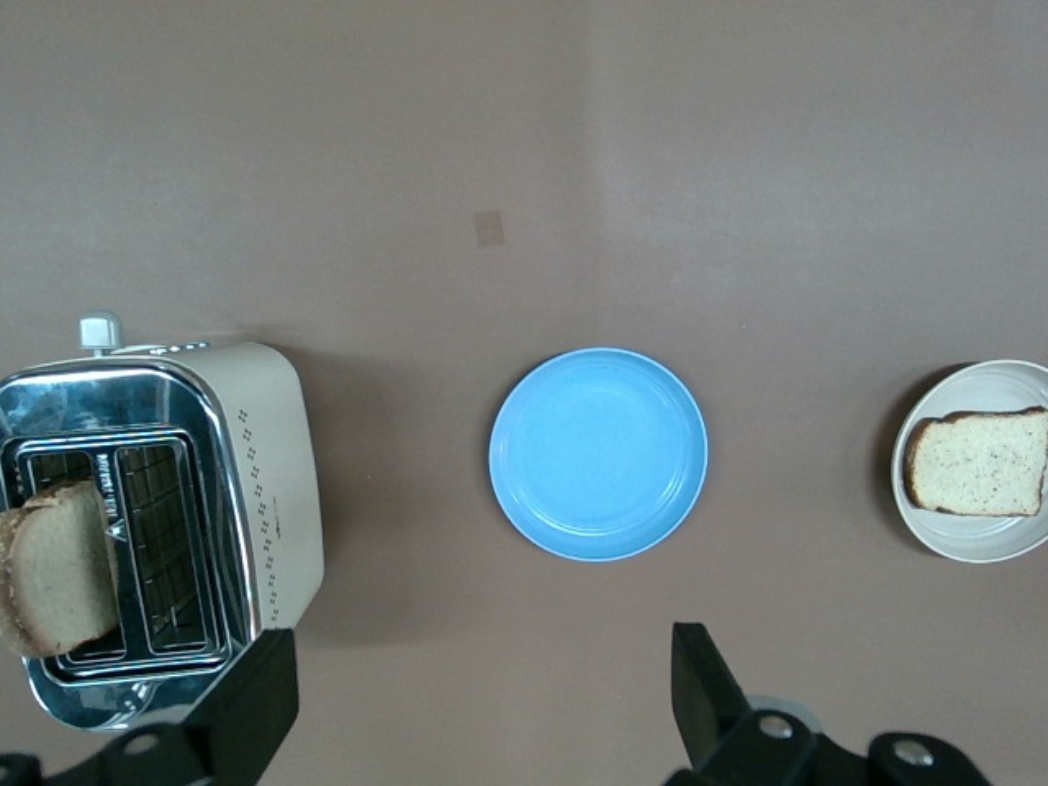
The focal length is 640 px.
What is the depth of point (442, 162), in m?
0.547
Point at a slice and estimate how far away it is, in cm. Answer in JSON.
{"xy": [973, 462], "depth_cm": 59.8}
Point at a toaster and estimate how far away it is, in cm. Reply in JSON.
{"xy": [187, 434], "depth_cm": 39.1}
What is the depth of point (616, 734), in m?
0.643
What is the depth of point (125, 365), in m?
0.385
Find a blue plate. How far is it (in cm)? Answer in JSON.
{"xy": [598, 438], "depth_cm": 58.5}
